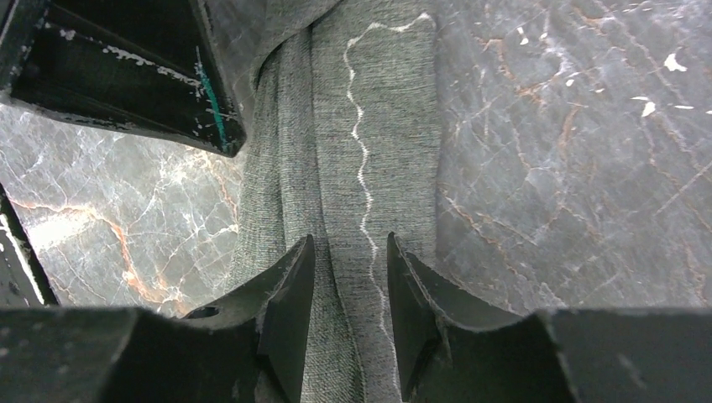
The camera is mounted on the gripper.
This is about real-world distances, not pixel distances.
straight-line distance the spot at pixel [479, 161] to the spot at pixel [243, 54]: 13.5 cm
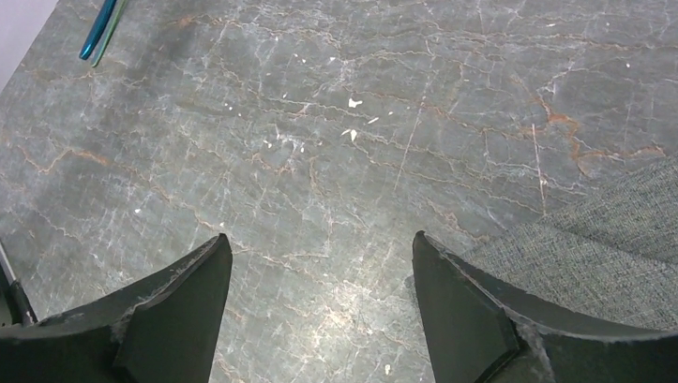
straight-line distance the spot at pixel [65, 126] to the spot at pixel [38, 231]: 12.4 cm
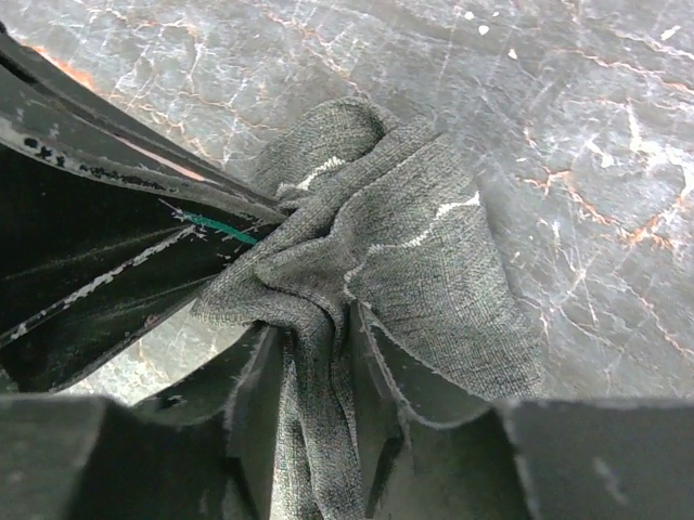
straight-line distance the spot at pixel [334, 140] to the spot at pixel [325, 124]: 0.6 cm
